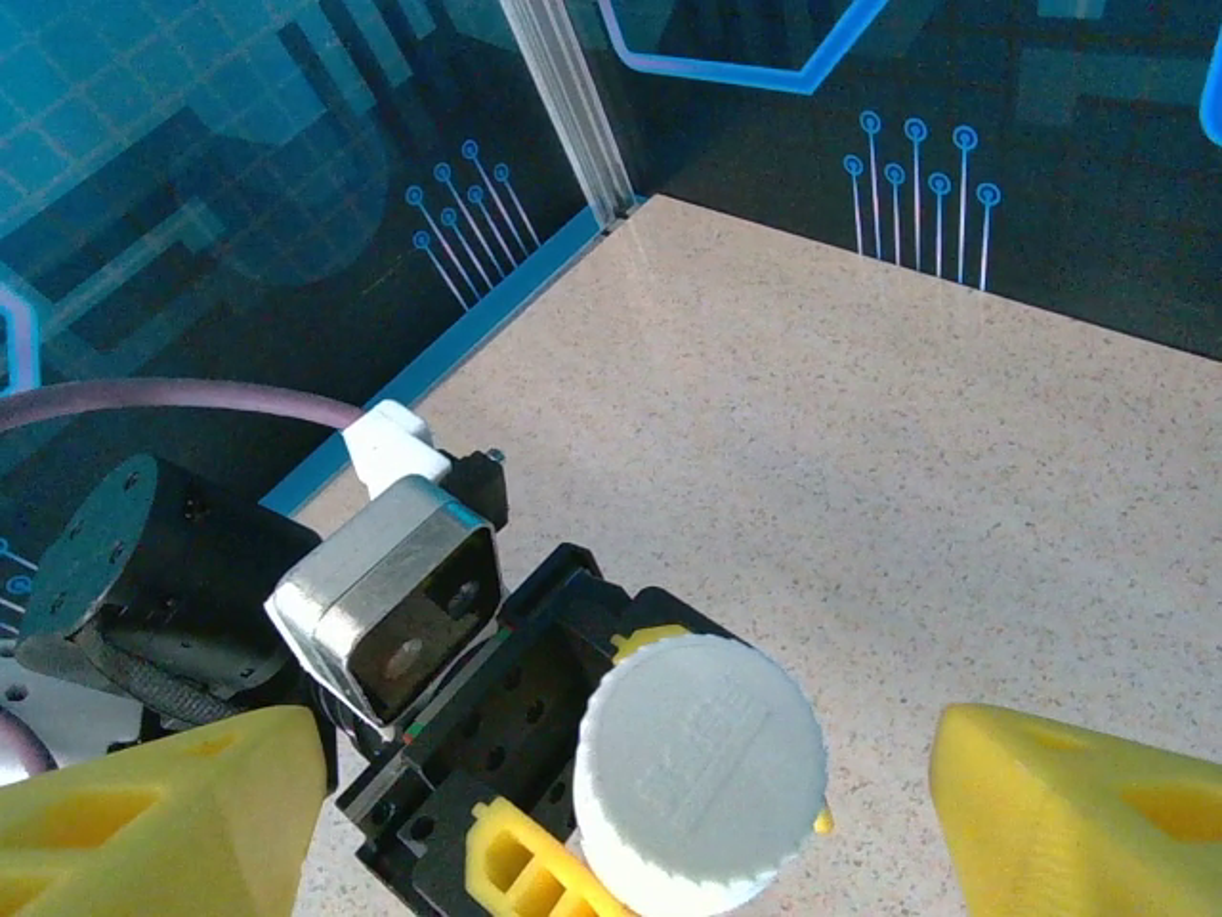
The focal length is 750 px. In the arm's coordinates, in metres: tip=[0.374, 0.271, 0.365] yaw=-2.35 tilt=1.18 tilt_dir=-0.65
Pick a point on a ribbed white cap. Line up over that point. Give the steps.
Ribbed white cap: pixel (701, 774)
Going straight down, the gripper lands at: (687, 811)
Gap right in the picture: about 0.002 m
Gap up in the picture: about 0.005 m
Picture right, in the arm's axes = (cos(yaw), sin(yaw)) = (cos(-2.35), sin(-2.35)) = (-0.703, -0.711)
Picture up, in the arm's axes = (-sin(yaw), cos(yaw)) = (0.711, -0.703)
Move = gap right * picture right + gap up * picture up = 0.002 * (-0.703, -0.711) + 0.005 * (0.711, -0.703) = (0.002, -0.005) m
Goal = tip + move = (0.374, 0.271) + (0.002, -0.005) = (0.376, 0.266) m
Distance to move = sqrt(0.002^2 + (-0.005)^2) = 0.005 m
Lined up to begin with (within 0.02 m)? 0.005 < 0.02, so yes
